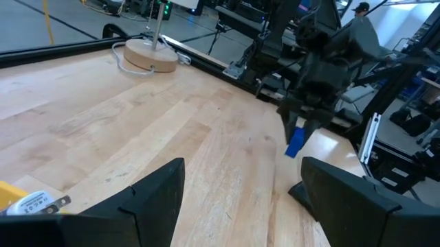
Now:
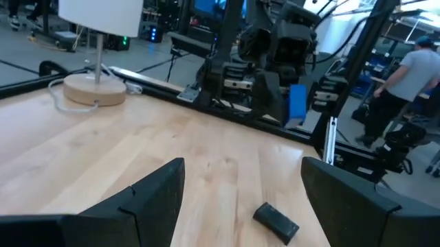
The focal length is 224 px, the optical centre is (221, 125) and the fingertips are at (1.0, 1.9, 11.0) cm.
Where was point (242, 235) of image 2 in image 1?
[277, 206]
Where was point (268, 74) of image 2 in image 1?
[323, 64]
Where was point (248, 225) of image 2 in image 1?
[283, 198]
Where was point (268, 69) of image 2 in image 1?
[325, 60]
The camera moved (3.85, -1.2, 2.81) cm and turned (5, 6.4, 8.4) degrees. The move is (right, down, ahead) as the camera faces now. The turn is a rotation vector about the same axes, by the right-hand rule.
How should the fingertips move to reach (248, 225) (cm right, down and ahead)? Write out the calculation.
Same point in image 1: (283, 198)
Lens distortion: small
With the camera's turn undone = (283, 198) rotated by (-5, -6.4, -8.4) degrees = (270, 210)
Shift in x = 270 - 248 = 22 px
Pixels from centre = 270 - 221 = 49 px
Depth = (focal length · move right - pixels from centre · move ahead) / shift = (224 · 3.85 - 49 · 2.81) / 22 = (862.4 - 137.69) / 22 = 724.71 / 22 = 32.9 cm
Right of the camera = (x - centre x) · depth / focal length = (248 - 221) · 32.9 / 224 = 4.0 cm
Down from the camera = (y - centre y) · depth / focal length = (225 - 125) · 32.9 / 224 = 14.7 cm
From the fingertips = (right, down, depth) - fingertips = (4.0, 14.7, 32.9) - (1.0, 1.9, 11.0) = (3.0, 12.8, 21.9) cm
Between the fingers? no
